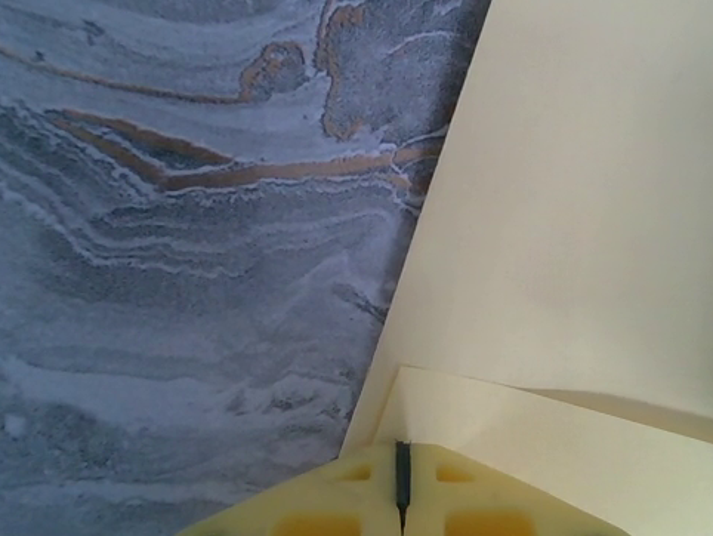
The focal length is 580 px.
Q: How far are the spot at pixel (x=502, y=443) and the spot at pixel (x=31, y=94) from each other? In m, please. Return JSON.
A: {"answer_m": 0.086}
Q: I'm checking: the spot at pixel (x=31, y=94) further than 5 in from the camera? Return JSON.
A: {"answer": false}
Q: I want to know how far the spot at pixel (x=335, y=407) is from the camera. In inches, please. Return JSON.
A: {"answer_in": 3.6}
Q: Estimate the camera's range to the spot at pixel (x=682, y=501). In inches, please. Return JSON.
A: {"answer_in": 4.4}
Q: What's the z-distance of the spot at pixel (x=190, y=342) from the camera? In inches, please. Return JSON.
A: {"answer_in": 3.2}
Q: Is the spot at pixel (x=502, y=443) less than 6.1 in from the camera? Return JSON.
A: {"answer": true}
